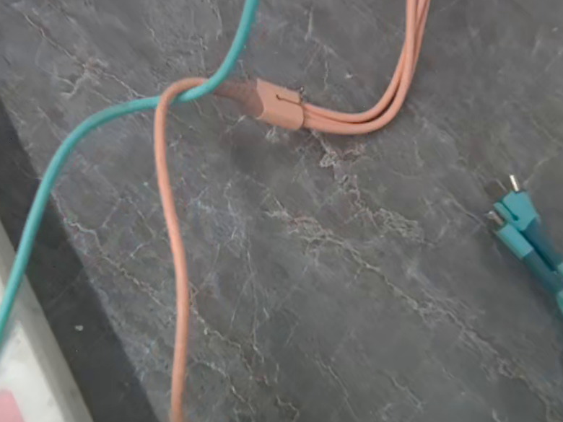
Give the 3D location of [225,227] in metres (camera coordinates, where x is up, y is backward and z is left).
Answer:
(-0.006, -0.192, 0.024)

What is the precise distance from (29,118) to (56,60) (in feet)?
0.091

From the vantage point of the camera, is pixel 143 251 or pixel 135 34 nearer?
pixel 143 251

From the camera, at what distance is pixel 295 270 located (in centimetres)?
19.3

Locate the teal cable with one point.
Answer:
[19, 255]

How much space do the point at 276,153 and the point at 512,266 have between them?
0.107 metres

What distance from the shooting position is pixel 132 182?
18.9 centimetres

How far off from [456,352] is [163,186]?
0.129 m

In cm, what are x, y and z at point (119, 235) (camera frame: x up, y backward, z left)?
(-0.9, -18.2, 6.4)

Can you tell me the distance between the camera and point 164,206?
0.618ft

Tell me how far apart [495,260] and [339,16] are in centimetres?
12.3

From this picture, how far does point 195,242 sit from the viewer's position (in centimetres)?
18.7

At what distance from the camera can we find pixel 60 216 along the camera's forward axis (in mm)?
178

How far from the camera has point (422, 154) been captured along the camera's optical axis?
221 mm

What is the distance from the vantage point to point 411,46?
231mm

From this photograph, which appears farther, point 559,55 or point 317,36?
point 559,55

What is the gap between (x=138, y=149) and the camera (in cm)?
19.4

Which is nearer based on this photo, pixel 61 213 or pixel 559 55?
pixel 61 213
